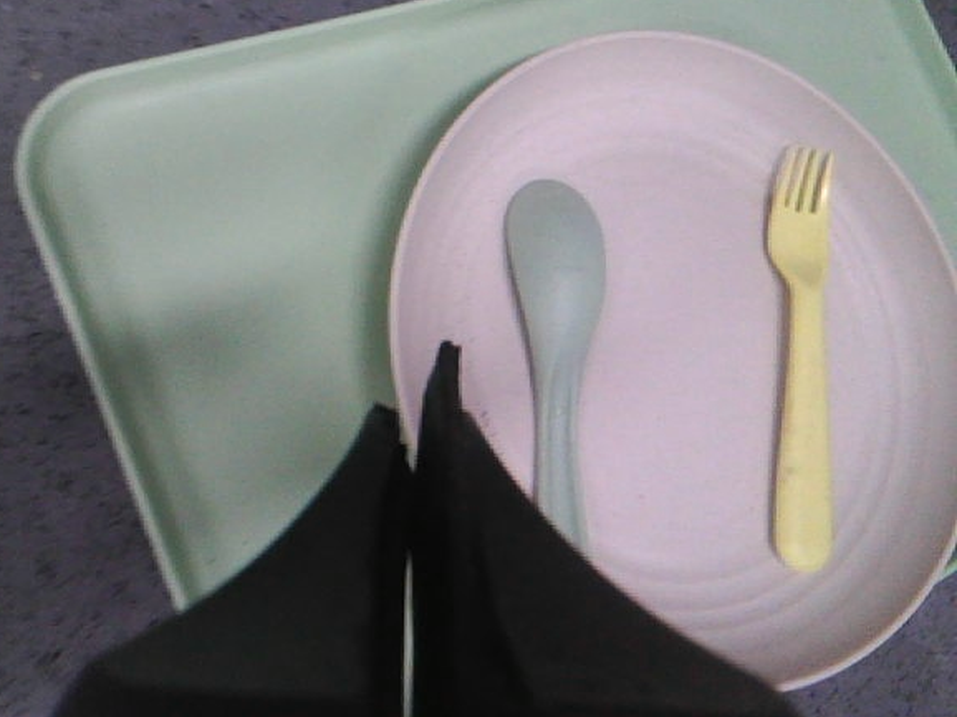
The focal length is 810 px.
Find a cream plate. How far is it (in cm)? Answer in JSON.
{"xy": [668, 126], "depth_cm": 31.6}
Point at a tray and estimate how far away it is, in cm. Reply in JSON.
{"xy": [216, 192], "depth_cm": 26.7}
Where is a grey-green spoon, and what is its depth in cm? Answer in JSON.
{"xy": [553, 237], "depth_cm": 28.0}
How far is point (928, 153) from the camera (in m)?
0.36
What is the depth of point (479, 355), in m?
0.28
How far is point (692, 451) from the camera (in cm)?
29.4
